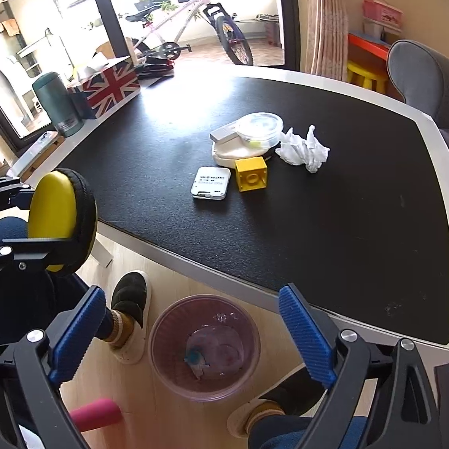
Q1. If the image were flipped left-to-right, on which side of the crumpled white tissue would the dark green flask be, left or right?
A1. right

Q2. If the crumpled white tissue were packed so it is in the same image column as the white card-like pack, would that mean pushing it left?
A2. yes

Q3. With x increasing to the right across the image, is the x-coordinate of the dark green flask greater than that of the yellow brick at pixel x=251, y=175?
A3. no

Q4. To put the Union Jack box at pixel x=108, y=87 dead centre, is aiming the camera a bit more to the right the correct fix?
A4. no

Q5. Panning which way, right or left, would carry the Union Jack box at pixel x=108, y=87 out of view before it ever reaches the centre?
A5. right

